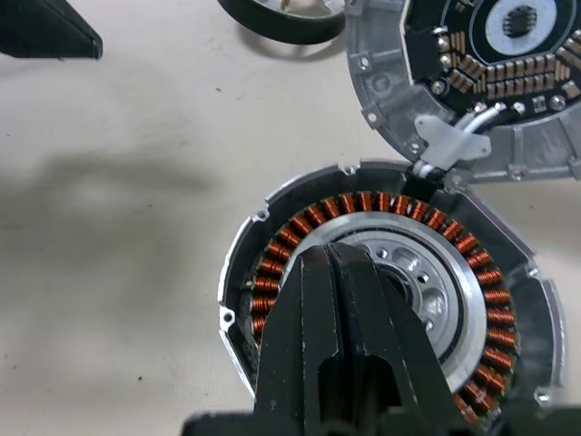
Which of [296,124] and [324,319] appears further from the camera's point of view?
[296,124]

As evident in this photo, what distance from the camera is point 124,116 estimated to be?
0.170m

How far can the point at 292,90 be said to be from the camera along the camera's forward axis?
0.568 ft

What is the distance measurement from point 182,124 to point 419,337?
0.140m

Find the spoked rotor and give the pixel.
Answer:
(382,264)

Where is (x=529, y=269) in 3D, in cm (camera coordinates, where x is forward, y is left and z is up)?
(10.4, -7.2, -1.5)

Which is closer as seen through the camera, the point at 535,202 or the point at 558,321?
the point at 558,321

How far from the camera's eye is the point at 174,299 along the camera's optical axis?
0.125m

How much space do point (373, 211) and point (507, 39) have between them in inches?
2.37

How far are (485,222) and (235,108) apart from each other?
0.117m

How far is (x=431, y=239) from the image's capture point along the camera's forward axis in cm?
11.1

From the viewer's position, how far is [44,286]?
0.128 meters

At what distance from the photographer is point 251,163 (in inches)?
6.02

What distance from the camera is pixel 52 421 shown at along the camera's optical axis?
0.106 metres

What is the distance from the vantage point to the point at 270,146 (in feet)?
0.515

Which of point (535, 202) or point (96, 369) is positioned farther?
point (535, 202)

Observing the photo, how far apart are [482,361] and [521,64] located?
0.081m

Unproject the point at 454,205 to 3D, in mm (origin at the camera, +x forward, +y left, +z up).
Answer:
(117, -56, 4)
